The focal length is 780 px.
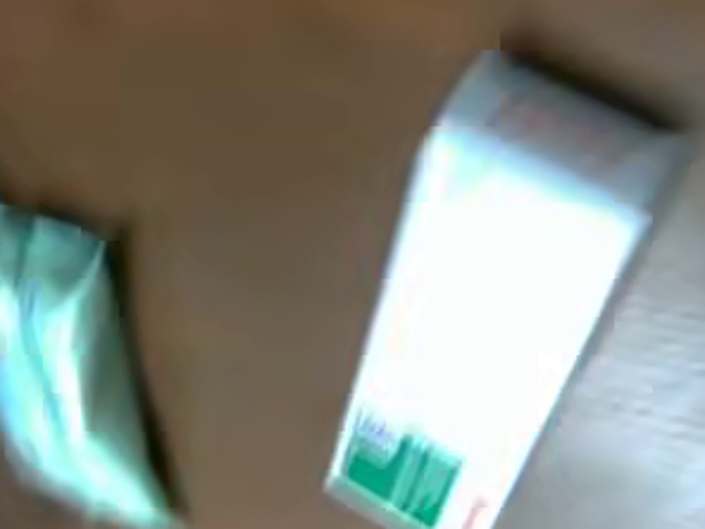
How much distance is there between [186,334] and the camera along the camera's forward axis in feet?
0.958

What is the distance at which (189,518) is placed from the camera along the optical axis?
332mm

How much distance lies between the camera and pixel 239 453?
299mm

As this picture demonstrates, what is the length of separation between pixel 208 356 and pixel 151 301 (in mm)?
29

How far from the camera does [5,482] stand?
403 mm

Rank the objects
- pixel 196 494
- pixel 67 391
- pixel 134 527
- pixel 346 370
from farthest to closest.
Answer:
pixel 134 527 > pixel 196 494 > pixel 67 391 > pixel 346 370

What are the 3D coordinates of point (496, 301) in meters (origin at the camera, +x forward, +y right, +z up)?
(0.187, 0.036, -0.009)

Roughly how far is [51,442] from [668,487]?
0.231 m

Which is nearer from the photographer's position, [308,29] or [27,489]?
[308,29]

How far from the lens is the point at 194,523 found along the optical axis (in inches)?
13.06

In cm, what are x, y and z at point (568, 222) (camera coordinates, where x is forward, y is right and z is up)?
(16.9, 4.8, 0.9)

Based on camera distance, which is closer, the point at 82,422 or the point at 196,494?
the point at 82,422

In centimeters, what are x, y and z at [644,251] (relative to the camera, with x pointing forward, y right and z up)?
(18.6, 7.3, 0.4)

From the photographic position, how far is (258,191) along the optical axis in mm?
250

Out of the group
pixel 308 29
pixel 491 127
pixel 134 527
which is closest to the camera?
pixel 491 127

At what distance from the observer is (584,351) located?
205 mm

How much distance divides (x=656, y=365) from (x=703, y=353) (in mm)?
13

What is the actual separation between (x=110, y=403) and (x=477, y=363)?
6.40 inches

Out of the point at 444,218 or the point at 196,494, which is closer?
the point at 444,218

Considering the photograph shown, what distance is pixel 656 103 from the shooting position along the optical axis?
0.174m

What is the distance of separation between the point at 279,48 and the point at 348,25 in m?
0.024

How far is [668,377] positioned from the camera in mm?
193

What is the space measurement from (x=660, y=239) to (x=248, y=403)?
0.536 ft
